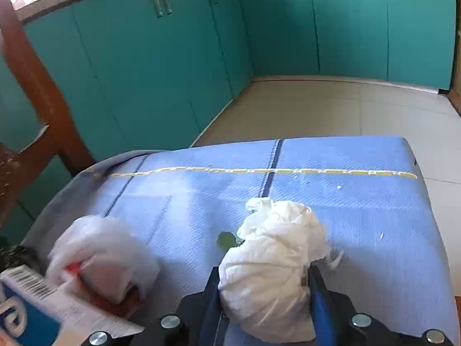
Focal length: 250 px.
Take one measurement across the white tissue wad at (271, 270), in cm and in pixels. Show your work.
True size ≈ 3.6 cm
Edges: (222, 261), (305, 276)
Apparent size = √((305 − 222)² + (276 − 261)²) = 84 px
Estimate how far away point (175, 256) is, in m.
0.167
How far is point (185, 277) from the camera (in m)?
0.153
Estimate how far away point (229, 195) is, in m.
0.199
